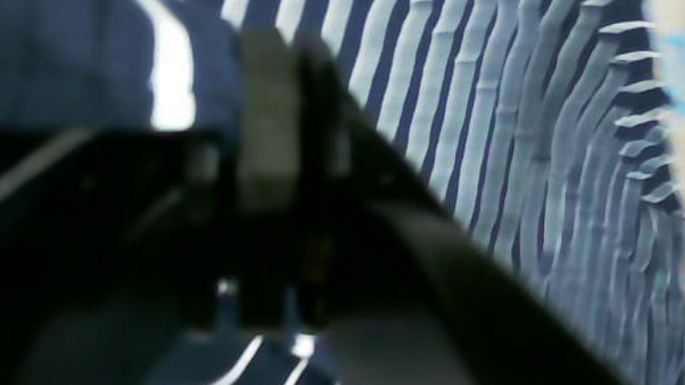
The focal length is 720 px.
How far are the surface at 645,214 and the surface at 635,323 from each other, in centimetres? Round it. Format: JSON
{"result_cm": 11}
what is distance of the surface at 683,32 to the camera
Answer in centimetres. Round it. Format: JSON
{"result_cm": 93}
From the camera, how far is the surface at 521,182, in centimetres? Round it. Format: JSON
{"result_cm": 50}
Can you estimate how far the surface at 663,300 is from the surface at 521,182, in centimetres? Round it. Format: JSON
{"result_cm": 31}
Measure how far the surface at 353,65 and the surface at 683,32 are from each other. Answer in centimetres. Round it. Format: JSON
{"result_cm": 72}
